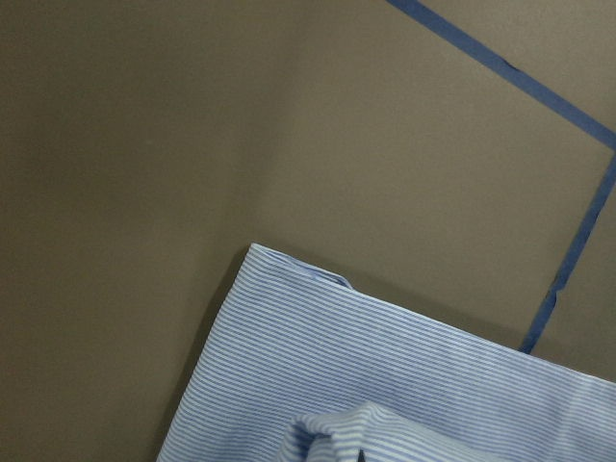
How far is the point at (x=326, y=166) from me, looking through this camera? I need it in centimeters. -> 25.0 centimeters.
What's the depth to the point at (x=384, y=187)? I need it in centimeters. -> 25.7 centimeters.
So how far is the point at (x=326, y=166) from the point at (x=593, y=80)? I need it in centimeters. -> 17.9 centimeters.
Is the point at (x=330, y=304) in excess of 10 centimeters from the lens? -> Yep.
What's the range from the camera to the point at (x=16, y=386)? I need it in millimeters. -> 227 millimeters.
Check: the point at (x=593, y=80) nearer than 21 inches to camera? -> Yep.
